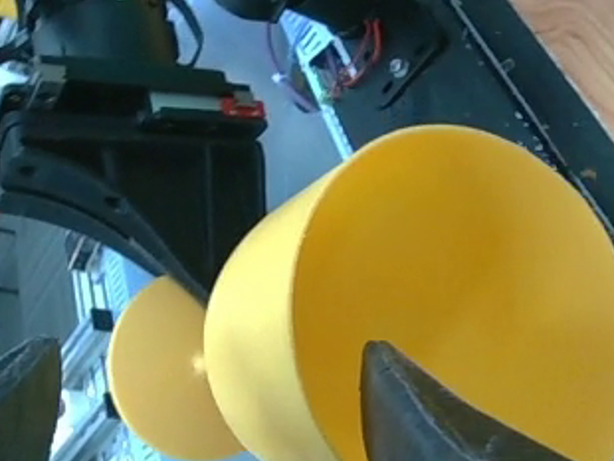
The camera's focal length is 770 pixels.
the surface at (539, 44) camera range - 481 mm
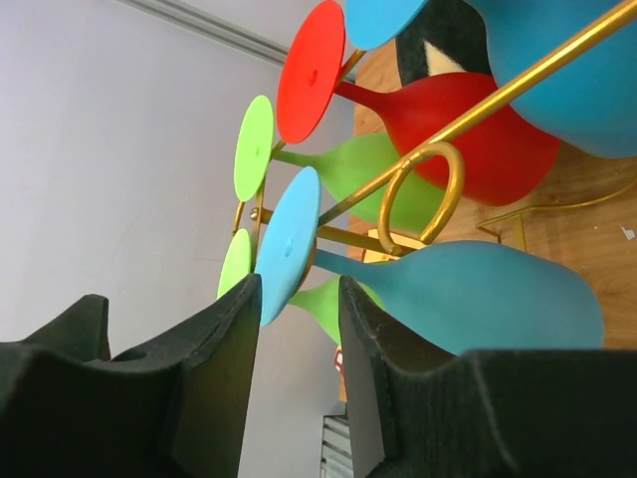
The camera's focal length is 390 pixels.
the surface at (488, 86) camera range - 232 mm
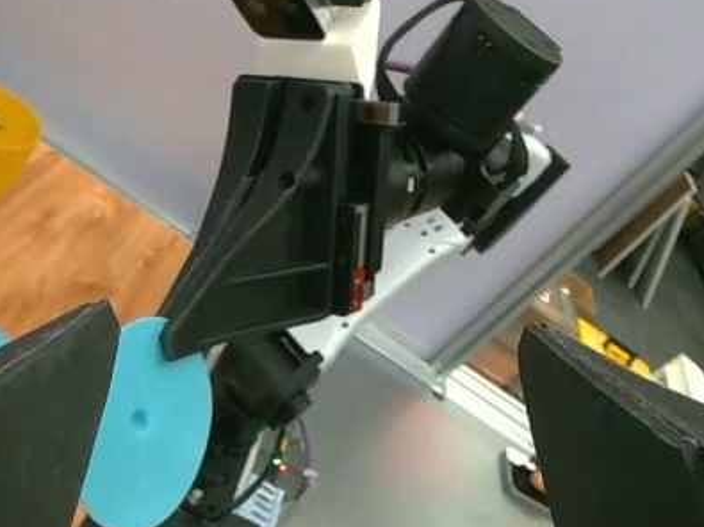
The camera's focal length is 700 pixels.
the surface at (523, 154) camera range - 436 mm
